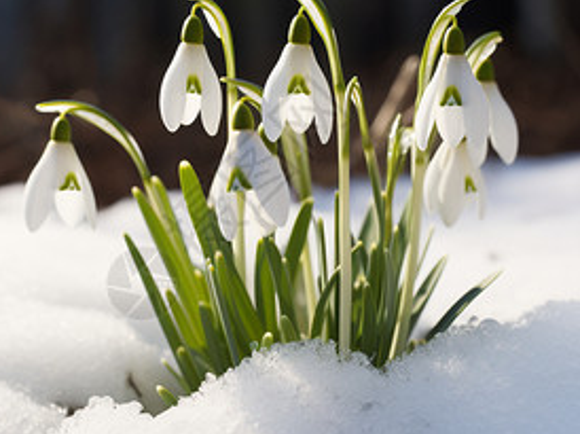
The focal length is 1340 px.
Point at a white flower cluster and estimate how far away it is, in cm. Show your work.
Location: (297, 111)
Opposite edges: (39, 161), (509, 115)
Apparent size = √((509 − 39)² + (161 − 115)²) = 472 px
Real size ≈ 13.1 cm
Depth = focal length × real size / apparent size = 1340 × 13.1 / 472 = 37.2 cm
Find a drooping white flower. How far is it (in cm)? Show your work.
Location: (454, 102)
Opposite edges: (447, 30), (475, 164)
Apparent size = √((475 − 447)² + (164 − 30)²) = 137 px
Real size ≈ 3.7 cm
Depth = focal length × real size / apparent size = 1340 × 3.7 / 137 = 36.2 cm
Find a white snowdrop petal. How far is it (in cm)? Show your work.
Location: (470, 106)
Opposite edges: (460, 56), (483, 159)
Apparent size = √((483 − 460)² + (159 − 56)²) = 106 px
Real size ≈ 2.9 cm
Depth = focal length × real size / apparent size = 1340 × 2.9 / 106 = 36.7 cm
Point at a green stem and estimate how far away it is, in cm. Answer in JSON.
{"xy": [346, 151], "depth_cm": 38.7}
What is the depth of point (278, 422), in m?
0.375
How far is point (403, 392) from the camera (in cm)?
38.7
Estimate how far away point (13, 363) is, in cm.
45.8
